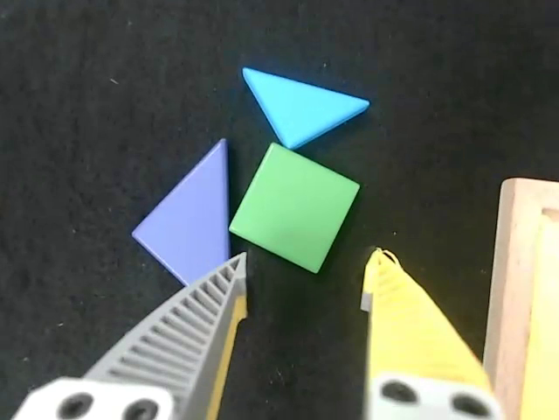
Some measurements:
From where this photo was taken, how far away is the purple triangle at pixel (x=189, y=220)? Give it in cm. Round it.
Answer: About 14 centimetres
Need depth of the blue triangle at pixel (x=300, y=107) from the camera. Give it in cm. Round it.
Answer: About 14 centimetres
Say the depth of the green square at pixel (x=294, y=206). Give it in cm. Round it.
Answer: About 14 centimetres
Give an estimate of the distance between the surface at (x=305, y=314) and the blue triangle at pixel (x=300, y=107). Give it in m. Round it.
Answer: About 0.07 metres
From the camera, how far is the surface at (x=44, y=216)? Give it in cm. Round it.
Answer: About 15 centimetres
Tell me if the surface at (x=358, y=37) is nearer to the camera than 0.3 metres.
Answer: Yes
